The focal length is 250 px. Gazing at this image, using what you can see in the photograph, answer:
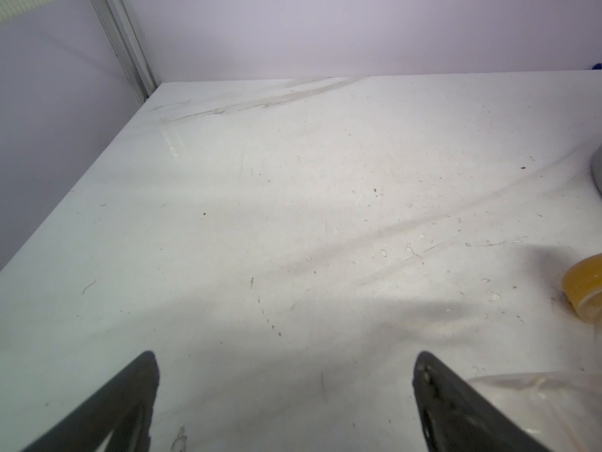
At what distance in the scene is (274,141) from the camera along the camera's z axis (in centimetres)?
27.8

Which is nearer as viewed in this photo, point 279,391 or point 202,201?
point 279,391

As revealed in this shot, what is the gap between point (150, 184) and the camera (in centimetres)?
24.5

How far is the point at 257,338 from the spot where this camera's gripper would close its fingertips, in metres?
0.066

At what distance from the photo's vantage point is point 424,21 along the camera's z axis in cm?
34.6

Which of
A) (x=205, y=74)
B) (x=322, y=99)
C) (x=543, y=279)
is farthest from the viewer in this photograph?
(x=205, y=74)

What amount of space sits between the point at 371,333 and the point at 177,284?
0.135m

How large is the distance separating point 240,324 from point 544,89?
0.427 metres

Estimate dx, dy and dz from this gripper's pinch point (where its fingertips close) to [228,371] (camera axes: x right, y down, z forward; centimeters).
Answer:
(-3.6, 2.8, 5.0)

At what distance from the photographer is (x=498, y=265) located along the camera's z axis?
18.0 centimetres

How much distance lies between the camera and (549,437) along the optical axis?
0.126 m

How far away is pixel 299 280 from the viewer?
0.178 meters

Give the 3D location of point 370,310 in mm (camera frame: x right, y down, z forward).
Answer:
(43, 50, 164)

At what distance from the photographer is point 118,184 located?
0.812 feet

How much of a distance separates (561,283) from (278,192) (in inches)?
7.87

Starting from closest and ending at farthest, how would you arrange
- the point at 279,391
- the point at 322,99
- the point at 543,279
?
the point at 279,391 → the point at 543,279 → the point at 322,99

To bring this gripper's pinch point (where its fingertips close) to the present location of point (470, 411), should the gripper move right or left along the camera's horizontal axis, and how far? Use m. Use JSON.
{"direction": "right", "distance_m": 0.051}

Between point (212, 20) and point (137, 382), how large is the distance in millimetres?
429

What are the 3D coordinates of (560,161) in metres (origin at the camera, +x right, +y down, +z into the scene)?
(0.234, -0.055, 0.241)

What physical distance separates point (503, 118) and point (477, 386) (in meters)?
0.271

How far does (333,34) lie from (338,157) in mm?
218

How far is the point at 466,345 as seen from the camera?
0.150 metres

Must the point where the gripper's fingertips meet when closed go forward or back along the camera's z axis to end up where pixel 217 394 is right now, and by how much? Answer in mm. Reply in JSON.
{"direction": "forward", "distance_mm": 44}

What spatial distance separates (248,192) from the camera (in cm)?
23.2

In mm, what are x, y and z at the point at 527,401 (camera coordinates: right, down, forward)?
(113, 82, 134)

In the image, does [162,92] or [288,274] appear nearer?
[288,274]
